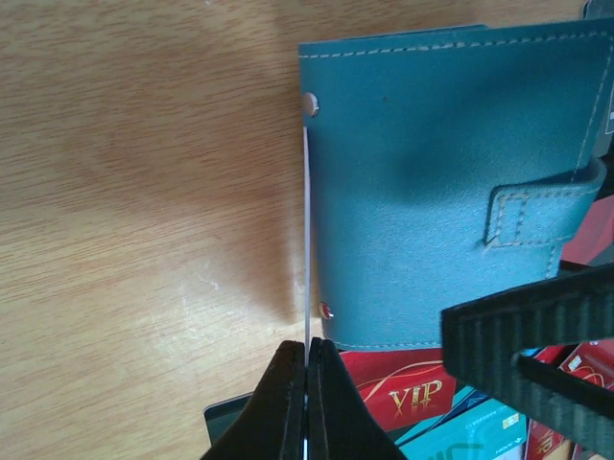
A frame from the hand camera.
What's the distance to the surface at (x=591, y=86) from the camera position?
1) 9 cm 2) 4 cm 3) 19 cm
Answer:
1
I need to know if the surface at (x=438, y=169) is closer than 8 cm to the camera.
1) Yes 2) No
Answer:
2
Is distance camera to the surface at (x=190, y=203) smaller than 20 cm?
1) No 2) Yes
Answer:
2
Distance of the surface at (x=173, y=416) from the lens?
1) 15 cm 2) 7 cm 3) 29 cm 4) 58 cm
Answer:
1
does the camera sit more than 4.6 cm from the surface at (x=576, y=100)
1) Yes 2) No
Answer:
1
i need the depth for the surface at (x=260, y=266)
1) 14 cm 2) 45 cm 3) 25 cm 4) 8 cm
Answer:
1
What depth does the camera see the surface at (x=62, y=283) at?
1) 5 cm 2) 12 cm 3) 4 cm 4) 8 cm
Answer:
2
